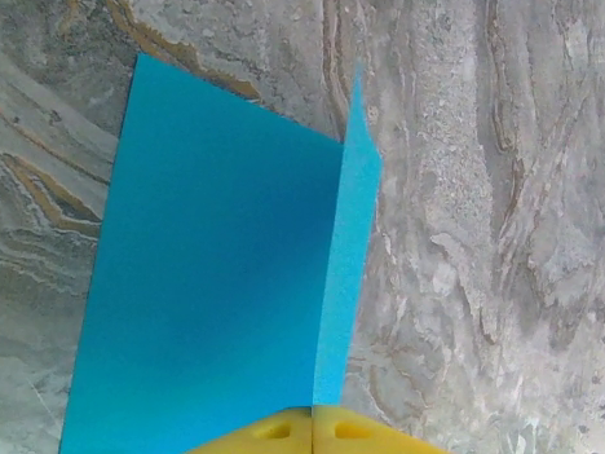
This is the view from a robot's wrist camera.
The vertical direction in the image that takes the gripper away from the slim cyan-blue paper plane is down.
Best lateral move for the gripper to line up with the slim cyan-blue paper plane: left.
